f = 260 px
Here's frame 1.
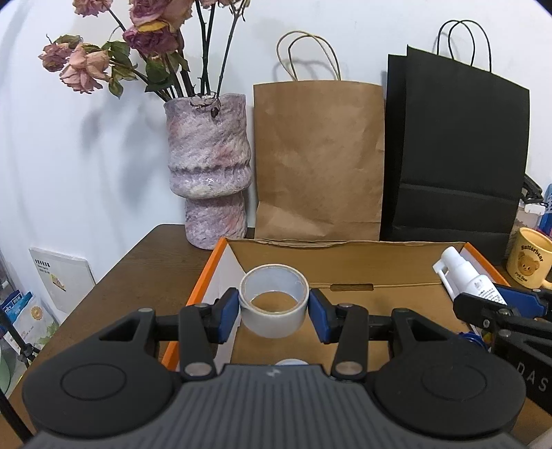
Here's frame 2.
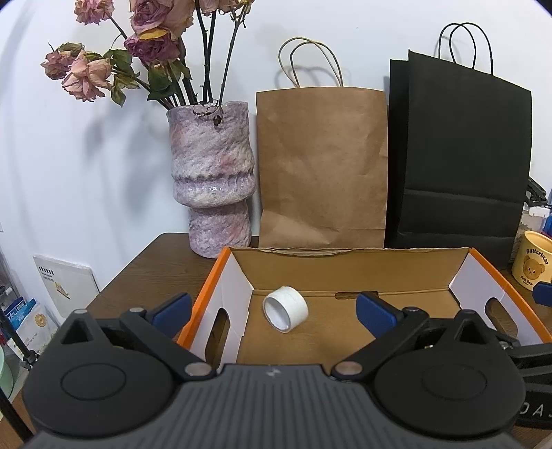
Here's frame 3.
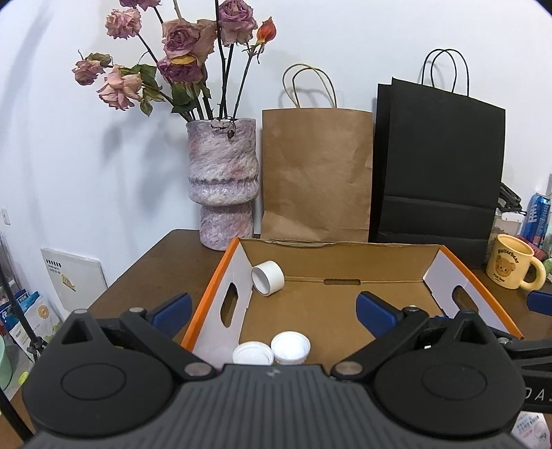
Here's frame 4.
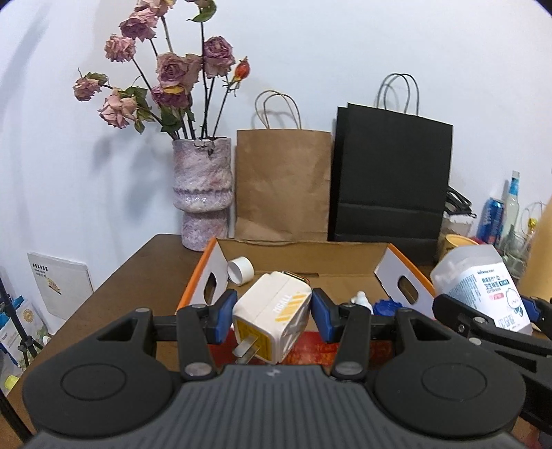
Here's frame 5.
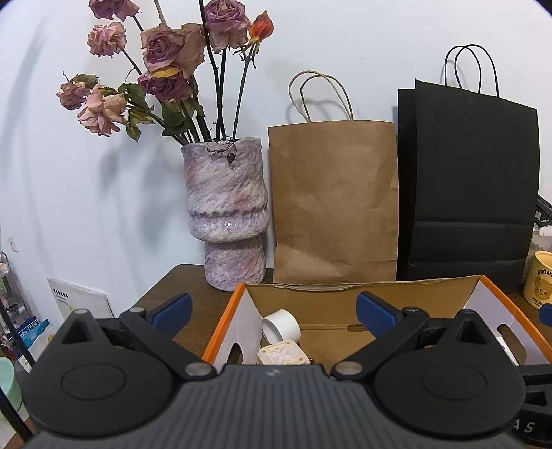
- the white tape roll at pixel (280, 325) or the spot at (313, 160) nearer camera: the white tape roll at pixel (280, 325)
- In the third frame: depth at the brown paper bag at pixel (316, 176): 448 mm
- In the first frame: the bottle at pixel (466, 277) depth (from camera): 143 mm
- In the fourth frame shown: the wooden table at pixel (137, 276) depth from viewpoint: 431 mm
